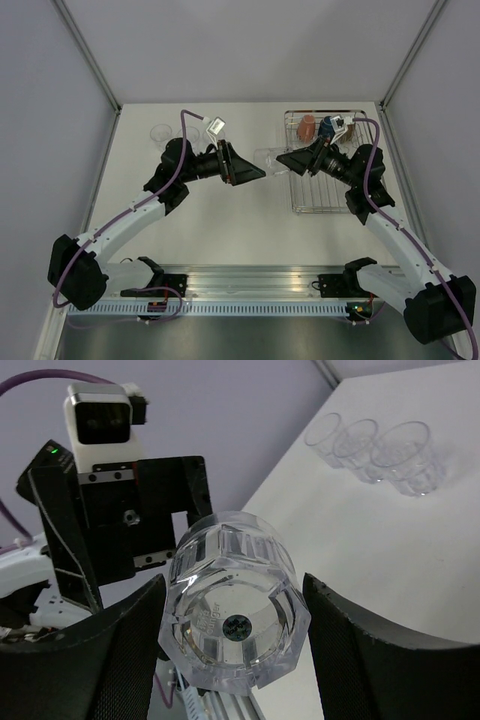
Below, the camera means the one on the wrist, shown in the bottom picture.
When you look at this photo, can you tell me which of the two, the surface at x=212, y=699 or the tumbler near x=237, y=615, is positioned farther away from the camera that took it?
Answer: The surface at x=212, y=699.
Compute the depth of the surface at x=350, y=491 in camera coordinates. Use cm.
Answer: 56.9 cm.
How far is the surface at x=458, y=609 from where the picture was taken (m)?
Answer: 0.343 m.
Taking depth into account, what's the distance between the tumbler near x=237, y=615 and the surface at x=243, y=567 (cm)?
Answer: 2.5 cm.
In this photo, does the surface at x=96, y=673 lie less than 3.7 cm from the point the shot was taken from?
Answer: Nope.
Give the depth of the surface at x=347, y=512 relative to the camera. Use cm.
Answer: 54.8 cm.
